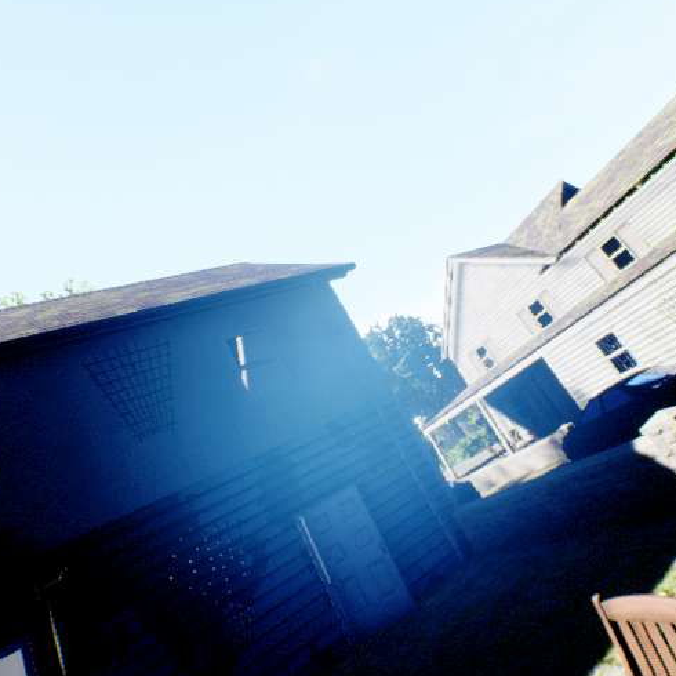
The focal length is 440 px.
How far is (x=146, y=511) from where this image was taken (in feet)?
24.4

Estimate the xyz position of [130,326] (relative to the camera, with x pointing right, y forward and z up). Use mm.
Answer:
(-4011, 8726, 255)

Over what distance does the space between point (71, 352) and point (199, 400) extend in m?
2.43

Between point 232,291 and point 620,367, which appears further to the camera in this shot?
point 620,367

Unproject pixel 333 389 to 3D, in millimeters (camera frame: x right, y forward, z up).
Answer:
(-88, 9654, -1093)

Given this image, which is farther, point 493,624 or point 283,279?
point 283,279

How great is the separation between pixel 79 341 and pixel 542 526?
28.6 feet

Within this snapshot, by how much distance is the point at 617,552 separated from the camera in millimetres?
5153

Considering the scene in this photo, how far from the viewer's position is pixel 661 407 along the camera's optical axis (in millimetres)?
10429

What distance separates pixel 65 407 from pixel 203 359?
242 cm

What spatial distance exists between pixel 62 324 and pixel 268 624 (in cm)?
644

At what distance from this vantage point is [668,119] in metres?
17.1

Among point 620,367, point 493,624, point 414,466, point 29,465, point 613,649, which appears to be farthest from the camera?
point 620,367

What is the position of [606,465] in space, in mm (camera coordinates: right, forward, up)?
(3651, 5966, -1717)

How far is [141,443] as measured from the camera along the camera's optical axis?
791 cm

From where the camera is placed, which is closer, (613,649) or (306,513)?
(613,649)

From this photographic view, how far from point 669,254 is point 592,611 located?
12659mm

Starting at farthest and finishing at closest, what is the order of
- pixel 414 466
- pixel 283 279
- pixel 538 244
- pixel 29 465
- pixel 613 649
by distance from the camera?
pixel 538 244
pixel 283 279
pixel 414 466
pixel 29 465
pixel 613 649

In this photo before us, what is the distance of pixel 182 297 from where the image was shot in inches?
388

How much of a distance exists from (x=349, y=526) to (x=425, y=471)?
223 centimetres

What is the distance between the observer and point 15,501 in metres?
6.97

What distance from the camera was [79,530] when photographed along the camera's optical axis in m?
7.05

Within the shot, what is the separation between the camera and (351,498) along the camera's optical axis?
26.6 feet
